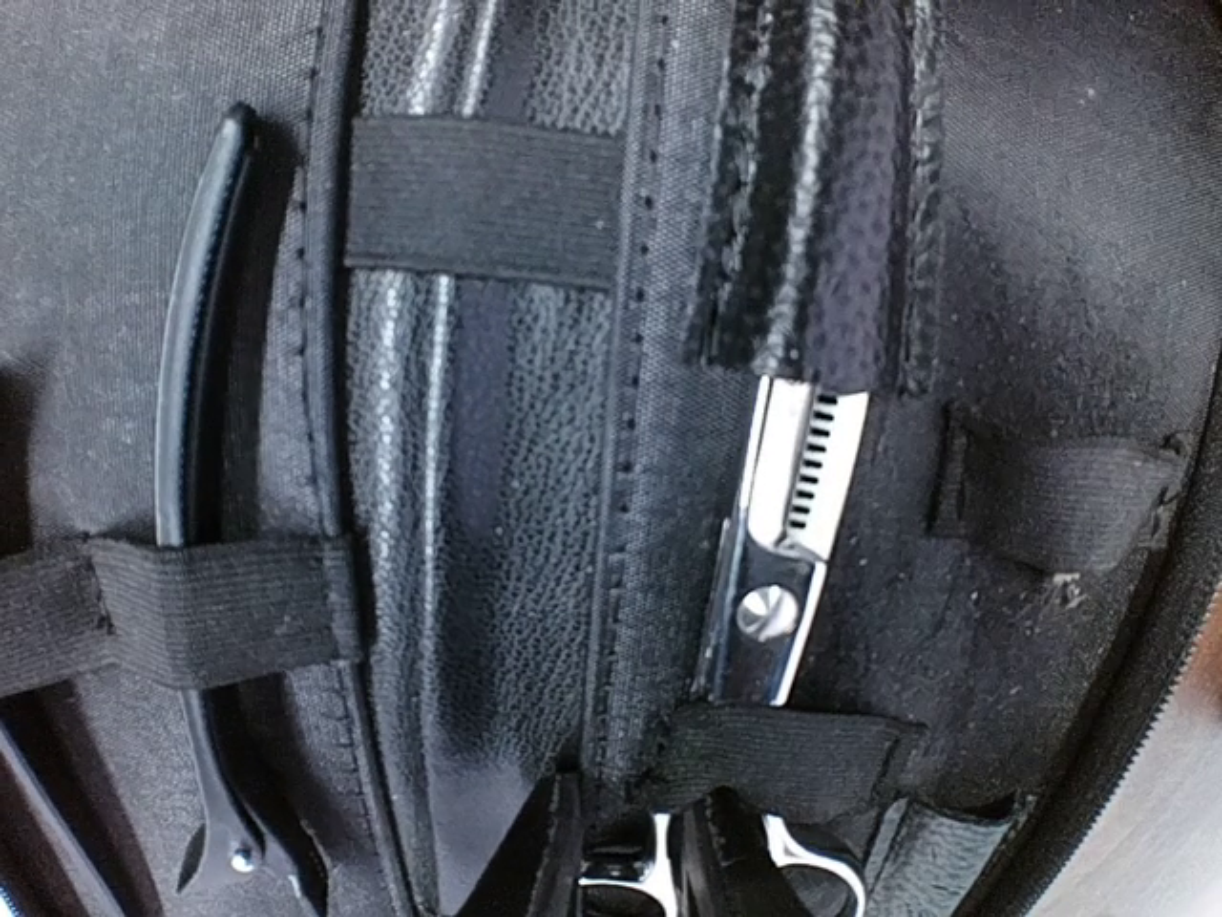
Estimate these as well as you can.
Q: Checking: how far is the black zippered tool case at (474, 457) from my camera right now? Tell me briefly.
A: Depth: 7.4 cm.
